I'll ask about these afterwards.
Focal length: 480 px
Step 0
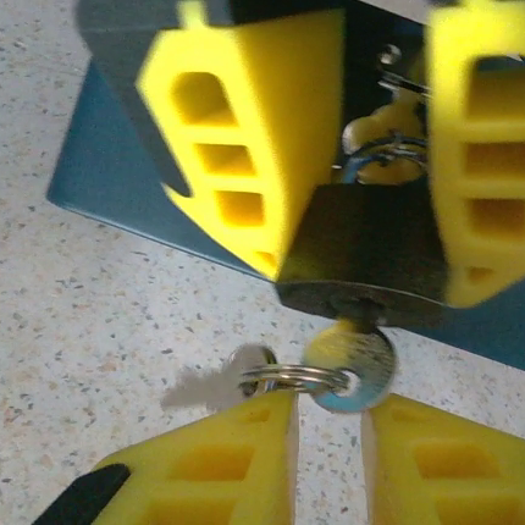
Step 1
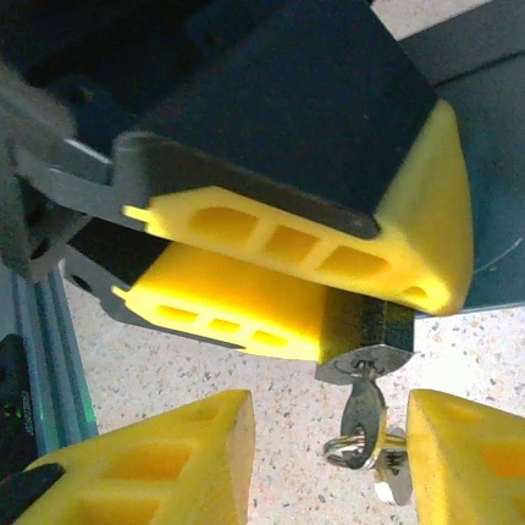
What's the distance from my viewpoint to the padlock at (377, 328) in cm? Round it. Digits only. 9
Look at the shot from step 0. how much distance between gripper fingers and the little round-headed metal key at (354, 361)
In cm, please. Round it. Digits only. 2
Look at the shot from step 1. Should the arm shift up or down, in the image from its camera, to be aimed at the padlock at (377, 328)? up
